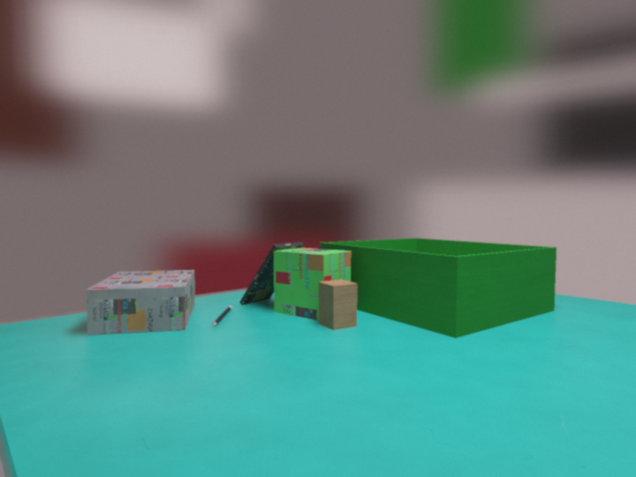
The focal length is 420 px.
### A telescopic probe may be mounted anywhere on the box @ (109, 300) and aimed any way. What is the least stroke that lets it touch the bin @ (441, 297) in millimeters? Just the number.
223

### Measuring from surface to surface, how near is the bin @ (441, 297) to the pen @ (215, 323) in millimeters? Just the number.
168

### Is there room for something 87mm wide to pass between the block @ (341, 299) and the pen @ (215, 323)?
Yes

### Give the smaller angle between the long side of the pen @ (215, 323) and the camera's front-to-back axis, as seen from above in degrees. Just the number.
0

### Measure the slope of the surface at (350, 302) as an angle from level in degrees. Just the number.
90

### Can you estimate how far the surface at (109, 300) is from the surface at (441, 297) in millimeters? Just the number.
437

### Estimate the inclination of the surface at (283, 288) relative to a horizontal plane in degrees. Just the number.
90

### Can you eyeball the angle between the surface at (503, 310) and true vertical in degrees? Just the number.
0

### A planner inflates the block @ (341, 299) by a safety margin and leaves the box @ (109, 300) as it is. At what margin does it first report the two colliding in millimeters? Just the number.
185

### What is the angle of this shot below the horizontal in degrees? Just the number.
4

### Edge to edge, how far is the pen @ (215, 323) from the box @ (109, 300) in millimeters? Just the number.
35

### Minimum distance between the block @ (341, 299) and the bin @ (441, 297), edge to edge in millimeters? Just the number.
63

